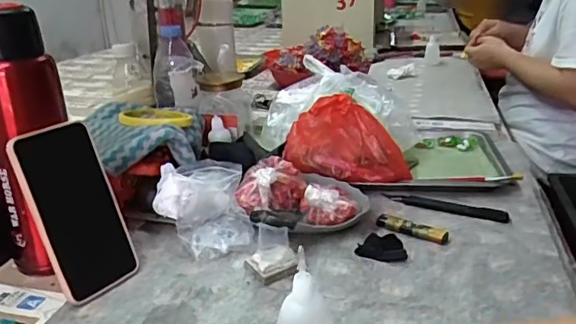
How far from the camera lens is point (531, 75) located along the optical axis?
106.2 cm

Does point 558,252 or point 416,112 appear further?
point 416,112

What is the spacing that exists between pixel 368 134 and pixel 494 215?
180 mm

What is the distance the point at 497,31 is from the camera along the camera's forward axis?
124.6cm

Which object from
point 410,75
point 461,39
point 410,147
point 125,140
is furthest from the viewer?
point 461,39

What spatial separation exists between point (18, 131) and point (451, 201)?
1.583 ft

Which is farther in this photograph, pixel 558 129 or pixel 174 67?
pixel 558 129

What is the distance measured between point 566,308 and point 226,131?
47.3cm

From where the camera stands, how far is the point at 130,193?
0.624 meters

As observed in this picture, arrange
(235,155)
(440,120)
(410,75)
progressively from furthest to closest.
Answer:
(410,75)
(440,120)
(235,155)

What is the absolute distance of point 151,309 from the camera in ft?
1.580

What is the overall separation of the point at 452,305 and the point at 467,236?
122mm

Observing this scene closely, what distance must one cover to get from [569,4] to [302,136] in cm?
68.5

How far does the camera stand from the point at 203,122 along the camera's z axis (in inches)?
29.11

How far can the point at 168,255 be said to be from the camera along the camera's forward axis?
557mm

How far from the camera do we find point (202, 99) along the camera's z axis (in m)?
0.796

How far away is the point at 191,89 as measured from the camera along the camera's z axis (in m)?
0.797

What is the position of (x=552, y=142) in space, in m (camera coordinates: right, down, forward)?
(0.577, -0.043, 1.124)

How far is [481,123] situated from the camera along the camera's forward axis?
927mm

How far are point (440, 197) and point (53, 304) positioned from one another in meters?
0.445

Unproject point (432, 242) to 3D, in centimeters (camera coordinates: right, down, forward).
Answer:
(15.5, 8.7, 56.0)

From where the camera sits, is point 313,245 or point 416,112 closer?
point 313,245

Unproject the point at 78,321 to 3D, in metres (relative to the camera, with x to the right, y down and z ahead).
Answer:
(-0.187, 0.142, 0.470)
